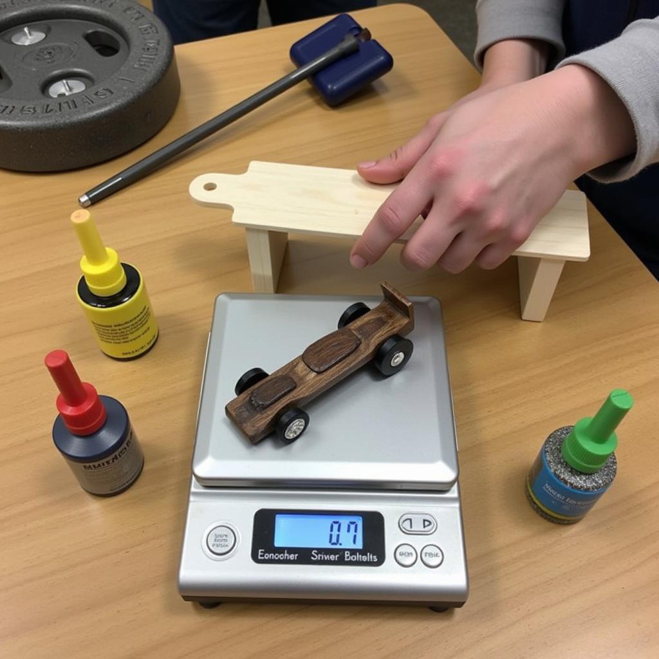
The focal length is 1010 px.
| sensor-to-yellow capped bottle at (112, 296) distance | 72.4 cm. |
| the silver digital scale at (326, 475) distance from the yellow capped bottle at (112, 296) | 20.5 cm. |
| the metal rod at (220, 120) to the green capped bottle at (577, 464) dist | 47.1 cm. |
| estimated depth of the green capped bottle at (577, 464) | 65.3 cm. |
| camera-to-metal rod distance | 93.0 cm. |
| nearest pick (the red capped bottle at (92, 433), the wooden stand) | The red capped bottle. |
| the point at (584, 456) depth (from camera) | 64.7 cm. |
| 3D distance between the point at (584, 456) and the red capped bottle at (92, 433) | 31.8 cm. |
